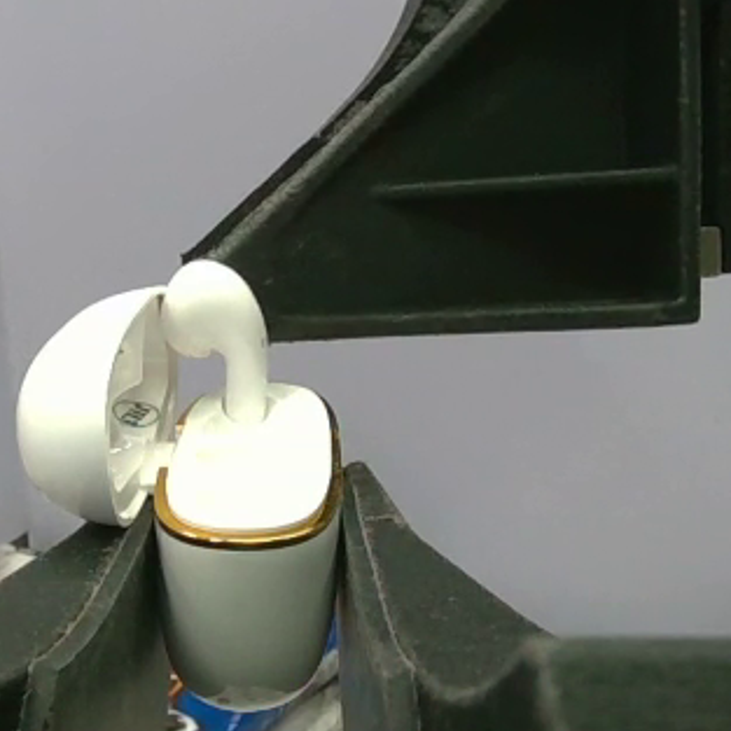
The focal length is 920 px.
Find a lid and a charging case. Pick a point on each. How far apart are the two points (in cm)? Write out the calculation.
Lid: at (94, 416), depth ≈ 10.1 cm
Charging case: at (246, 493), depth ≈ 10.8 cm
Gap across the image ≈ 1.9 cm
Depth gap = 10.8 - 10.1 = 0.7 cm
Total distance = √(gap across the image² + depth gap²) = √(1.9² + 0.7²) = 2.0 cm
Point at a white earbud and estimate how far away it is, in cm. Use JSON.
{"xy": [209, 307], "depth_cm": 13.2}
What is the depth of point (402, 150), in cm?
15.2
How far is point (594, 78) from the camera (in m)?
0.154
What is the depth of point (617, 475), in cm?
69.4
